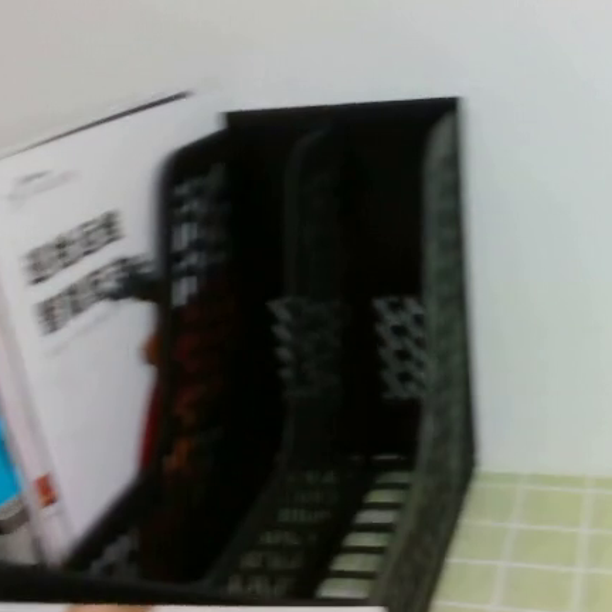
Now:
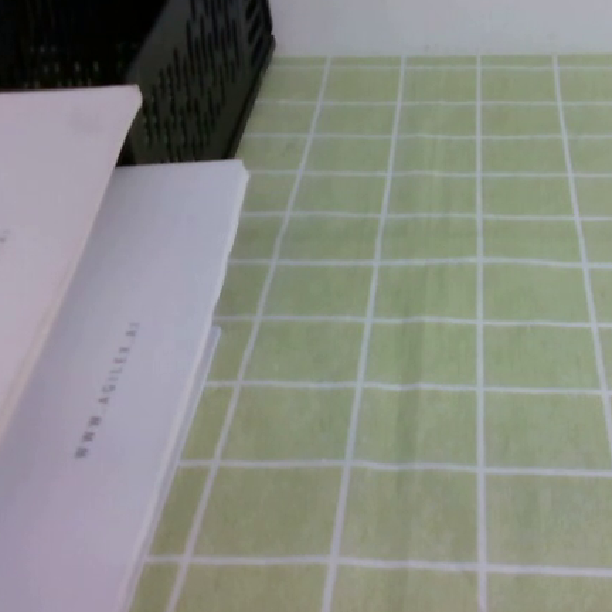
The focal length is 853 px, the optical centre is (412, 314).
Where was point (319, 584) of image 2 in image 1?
out of view
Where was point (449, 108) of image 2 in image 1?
out of view
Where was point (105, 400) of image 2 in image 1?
out of view
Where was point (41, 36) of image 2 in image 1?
[295, 468]
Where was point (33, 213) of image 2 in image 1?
out of view
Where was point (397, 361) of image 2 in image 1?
out of view
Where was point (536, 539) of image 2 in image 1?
out of view
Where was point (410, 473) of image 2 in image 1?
out of view
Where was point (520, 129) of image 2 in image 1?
out of view
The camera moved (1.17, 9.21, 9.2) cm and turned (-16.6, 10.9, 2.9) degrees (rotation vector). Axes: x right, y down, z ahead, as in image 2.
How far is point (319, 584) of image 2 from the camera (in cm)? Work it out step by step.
In image 1: out of view, so can't triangulate
Depth ~ 26.8 cm
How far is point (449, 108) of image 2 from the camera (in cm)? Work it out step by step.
In image 1: out of view, so can't triangulate
Depth ~ 48.4 cm
